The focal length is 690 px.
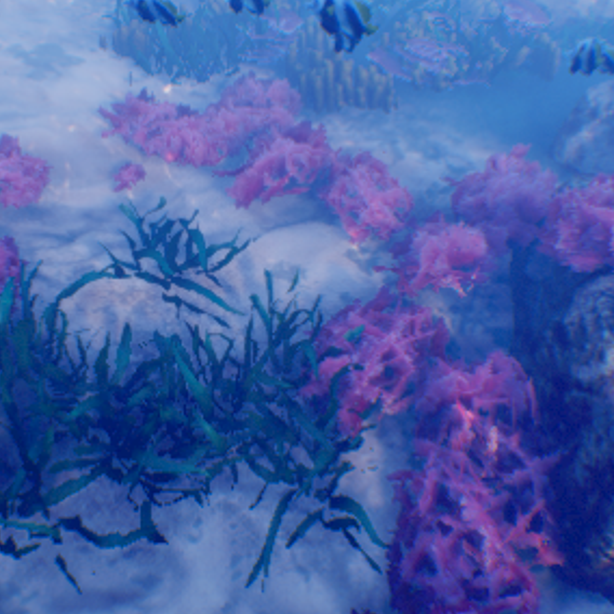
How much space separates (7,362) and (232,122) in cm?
515

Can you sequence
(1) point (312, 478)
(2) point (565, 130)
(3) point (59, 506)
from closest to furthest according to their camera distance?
(3) point (59, 506), (1) point (312, 478), (2) point (565, 130)

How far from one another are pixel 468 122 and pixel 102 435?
762 centimetres

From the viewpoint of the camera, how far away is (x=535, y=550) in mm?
6193

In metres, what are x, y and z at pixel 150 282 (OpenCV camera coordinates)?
(-1.74, -0.28, 7.34)

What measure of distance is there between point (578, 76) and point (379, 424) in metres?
8.45

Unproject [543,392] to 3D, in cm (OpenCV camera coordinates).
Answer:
(205, 75, 672)

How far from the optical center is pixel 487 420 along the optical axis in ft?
21.7

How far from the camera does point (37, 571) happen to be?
5.04 m

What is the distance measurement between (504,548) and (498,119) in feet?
23.3

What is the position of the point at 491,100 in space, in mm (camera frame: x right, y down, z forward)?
(2835, -3330, 11589)

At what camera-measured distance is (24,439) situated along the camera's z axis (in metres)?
5.65

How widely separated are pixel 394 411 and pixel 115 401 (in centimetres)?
268

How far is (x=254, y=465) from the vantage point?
6120 millimetres

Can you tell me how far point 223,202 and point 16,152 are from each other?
2741 millimetres

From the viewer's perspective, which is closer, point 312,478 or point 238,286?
point 312,478

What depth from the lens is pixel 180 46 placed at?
12.5 meters

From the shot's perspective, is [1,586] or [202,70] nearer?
[1,586]

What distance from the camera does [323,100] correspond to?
1128 centimetres

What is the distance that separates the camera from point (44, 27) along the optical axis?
463 inches

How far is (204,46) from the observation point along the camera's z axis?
489 inches

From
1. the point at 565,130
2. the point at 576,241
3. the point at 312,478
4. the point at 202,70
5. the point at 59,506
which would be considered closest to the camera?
the point at 59,506

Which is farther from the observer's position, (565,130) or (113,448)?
(565,130)
